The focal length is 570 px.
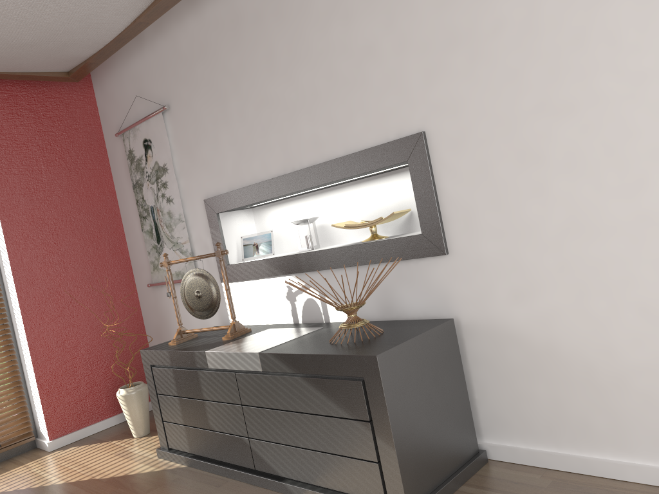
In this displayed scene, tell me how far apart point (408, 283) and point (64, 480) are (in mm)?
2180

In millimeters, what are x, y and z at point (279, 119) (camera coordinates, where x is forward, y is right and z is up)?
(2886, -252, 643)

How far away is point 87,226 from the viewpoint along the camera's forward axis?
401 centimetres

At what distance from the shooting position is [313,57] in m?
2.66

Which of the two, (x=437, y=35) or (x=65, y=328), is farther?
(x=65, y=328)

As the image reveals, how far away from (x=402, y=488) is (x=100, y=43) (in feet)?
9.43

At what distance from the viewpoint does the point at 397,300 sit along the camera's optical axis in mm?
2559

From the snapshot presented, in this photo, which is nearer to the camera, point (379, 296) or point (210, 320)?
point (379, 296)

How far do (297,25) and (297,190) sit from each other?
2.57ft

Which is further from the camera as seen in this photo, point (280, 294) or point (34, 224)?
point (34, 224)

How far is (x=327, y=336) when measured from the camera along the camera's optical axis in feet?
8.03

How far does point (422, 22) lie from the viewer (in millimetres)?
2244

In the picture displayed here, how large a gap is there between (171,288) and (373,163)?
1357 millimetres

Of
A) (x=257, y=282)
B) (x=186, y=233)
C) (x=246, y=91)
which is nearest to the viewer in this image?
(x=246, y=91)

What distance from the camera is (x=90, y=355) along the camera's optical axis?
3925mm

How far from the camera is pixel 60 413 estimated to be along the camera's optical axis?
148 inches

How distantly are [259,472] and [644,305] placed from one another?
1.72 m

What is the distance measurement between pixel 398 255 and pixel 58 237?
2.55 meters

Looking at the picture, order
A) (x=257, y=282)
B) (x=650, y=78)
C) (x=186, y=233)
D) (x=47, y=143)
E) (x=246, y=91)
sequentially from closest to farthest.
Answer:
(x=650, y=78) < (x=246, y=91) < (x=257, y=282) < (x=186, y=233) < (x=47, y=143)

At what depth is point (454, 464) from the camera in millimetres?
2190

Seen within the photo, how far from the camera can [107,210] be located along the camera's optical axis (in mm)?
4132

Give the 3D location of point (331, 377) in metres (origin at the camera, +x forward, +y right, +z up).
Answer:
(2.15, 0.01, -0.49)

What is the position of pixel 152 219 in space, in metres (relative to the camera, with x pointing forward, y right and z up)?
(3.87, -1.20, 0.19)
